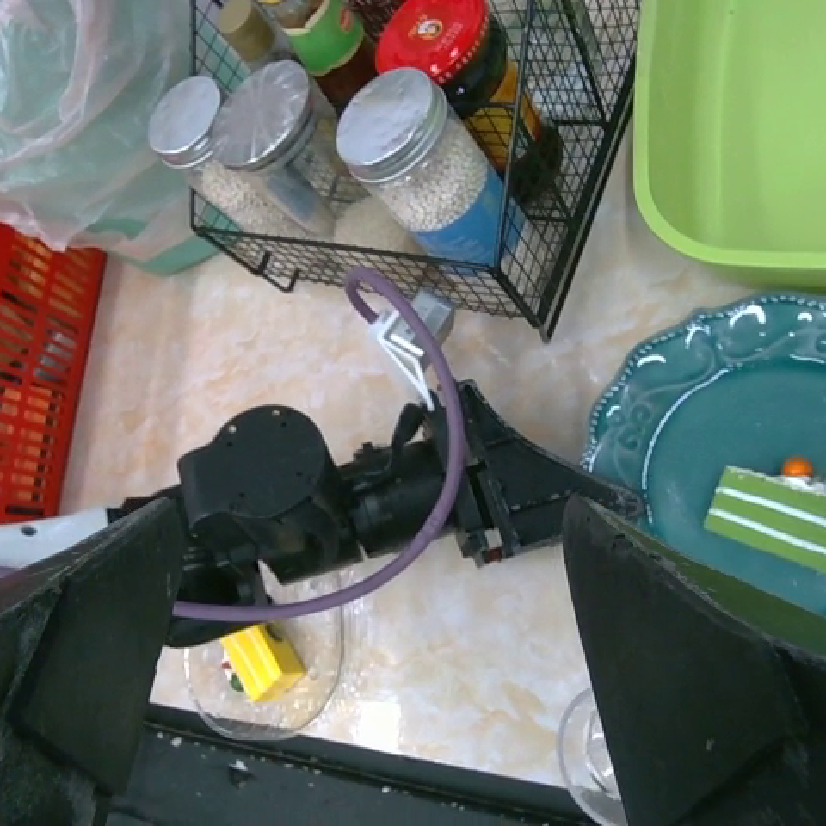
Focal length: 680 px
If the teal plate near x=763, y=379 were pushed sideways toward the image's middle, would it go right or left?
(A) right (B) left
(B) left
To put the teal plate near x=763, y=379 dead centre, is aiming the camera a bit more to the left the correct fix?
(A) yes (B) no
(B) no
